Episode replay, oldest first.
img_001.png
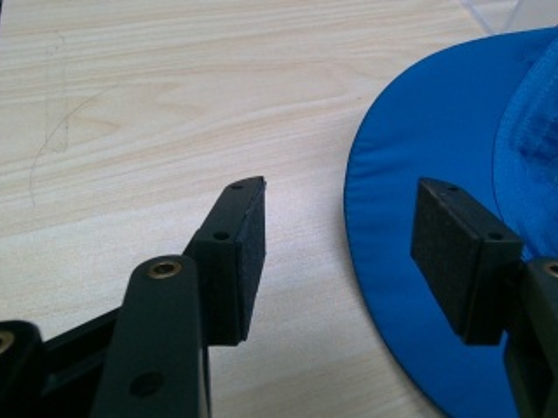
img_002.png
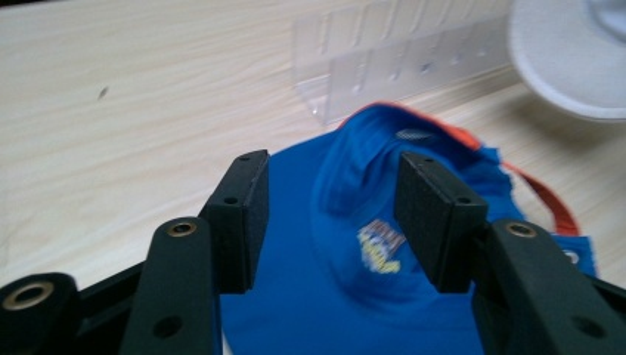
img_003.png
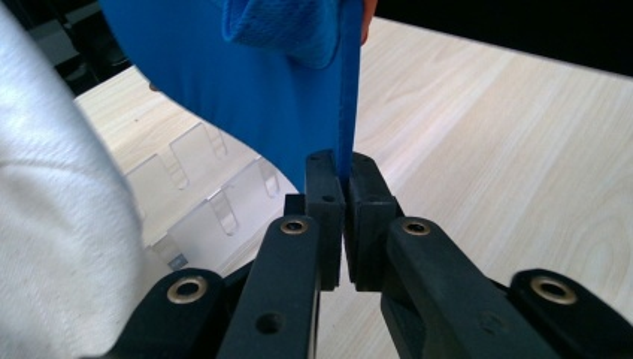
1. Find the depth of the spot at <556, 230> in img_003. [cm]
21.6
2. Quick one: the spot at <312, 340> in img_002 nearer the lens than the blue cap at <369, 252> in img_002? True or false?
true
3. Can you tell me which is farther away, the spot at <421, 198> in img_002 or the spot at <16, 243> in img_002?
spot at <16, 243> in img_002
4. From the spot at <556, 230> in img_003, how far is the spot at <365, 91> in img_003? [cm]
20.7
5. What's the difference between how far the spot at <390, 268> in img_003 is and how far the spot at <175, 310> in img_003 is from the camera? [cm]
2.6
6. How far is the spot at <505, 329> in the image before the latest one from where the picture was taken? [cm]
6.4
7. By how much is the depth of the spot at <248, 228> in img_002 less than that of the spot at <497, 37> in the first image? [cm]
6.9
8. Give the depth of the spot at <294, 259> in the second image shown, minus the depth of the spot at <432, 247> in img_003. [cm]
13.2
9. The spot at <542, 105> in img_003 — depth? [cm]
29.2
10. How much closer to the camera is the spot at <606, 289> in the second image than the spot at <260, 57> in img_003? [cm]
8.3
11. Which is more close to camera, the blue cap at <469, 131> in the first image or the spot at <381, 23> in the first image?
blue cap at <469, 131> in the first image
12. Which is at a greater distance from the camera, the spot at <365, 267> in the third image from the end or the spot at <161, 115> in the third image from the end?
spot at <161, 115> in the third image from the end
